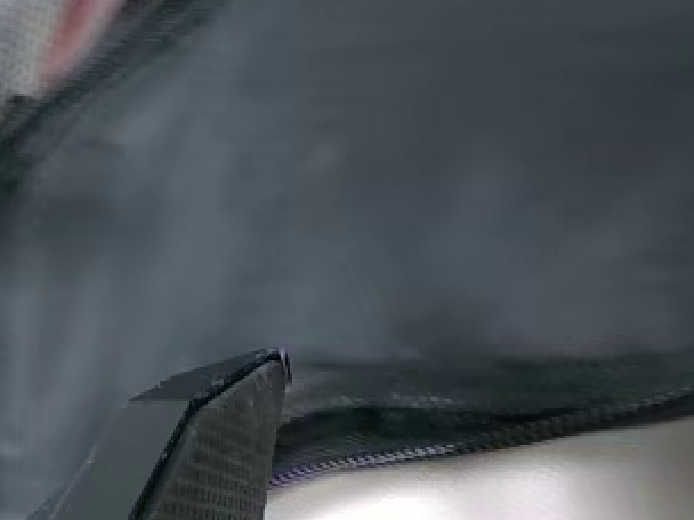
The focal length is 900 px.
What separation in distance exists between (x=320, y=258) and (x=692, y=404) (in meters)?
0.069

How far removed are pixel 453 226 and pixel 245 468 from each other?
56 mm

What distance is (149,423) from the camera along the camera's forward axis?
3.17 inches

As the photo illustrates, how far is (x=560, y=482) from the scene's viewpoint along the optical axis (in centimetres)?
11.3

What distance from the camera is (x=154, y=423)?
0.081m

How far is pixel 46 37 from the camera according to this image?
0.270 metres

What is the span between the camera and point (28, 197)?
23.3 cm

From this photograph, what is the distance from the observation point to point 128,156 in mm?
213

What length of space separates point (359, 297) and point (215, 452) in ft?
0.204

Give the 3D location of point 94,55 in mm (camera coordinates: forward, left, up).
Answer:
(243, 63, 52)

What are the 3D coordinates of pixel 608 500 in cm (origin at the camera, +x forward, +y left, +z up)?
(10.8, -3.2, -3.0)

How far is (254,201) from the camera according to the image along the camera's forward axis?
17.4 centimetres

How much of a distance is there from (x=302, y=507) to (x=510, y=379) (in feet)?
0.124

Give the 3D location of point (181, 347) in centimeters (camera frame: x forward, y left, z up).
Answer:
(17.0, 3.0, -1.6)

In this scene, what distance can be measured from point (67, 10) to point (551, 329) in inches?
7.94

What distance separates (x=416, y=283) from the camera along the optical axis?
135mm

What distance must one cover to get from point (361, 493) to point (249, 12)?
12.1cm

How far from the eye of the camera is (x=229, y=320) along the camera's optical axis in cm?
16.3
